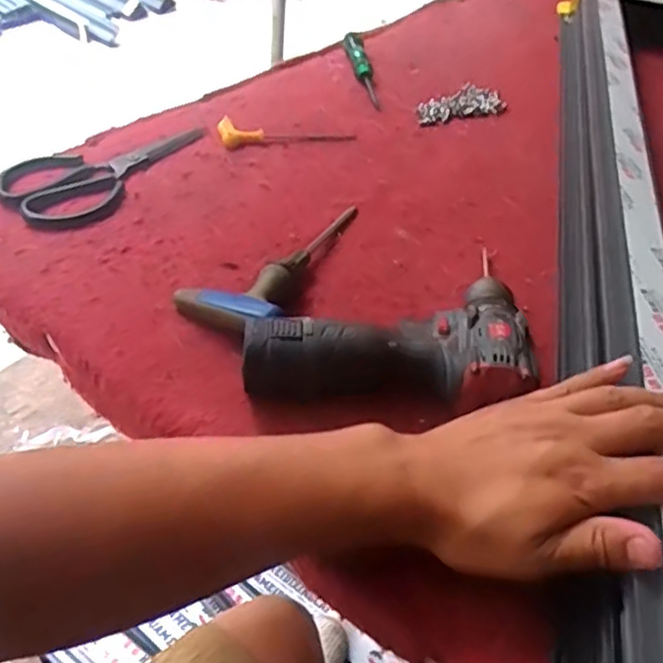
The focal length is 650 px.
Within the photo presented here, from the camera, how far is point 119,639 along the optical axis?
1.125m

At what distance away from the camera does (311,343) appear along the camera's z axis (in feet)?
1.455

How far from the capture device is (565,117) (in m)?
0.803

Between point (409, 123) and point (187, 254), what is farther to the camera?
point (409, 123)

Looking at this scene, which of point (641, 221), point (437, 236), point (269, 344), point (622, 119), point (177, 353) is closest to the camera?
point (269, 344)

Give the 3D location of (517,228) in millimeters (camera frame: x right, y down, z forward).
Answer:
(186, -102, 651)

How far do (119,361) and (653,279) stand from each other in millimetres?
410

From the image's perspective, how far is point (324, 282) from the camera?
55.6cm

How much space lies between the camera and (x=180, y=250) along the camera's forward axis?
574mm

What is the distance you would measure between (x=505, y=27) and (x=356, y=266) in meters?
0.671

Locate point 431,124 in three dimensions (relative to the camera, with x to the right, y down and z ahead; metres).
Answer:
(0.123, -0.254, 0.802)

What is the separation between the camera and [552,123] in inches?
31.75

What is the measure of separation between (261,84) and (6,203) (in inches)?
14.36

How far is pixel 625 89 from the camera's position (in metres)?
0.763

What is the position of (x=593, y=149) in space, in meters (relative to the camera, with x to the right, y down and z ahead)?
(0.279, -0.194, 0.695)

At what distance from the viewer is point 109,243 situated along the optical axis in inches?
22.46

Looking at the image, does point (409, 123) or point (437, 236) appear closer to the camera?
point (437, 236)

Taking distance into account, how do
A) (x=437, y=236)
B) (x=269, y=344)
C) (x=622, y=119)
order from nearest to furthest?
1. (x=269, y=344)
2. (x=437, y=236)
3. (x=622, y=119)

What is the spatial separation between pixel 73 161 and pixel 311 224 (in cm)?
25.6

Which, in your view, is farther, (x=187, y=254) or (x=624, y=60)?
(x=624, y=60)

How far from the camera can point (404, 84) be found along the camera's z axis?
84.6 centimetres

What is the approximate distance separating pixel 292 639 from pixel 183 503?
0.849 feet

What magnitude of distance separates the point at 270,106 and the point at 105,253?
0.325 m
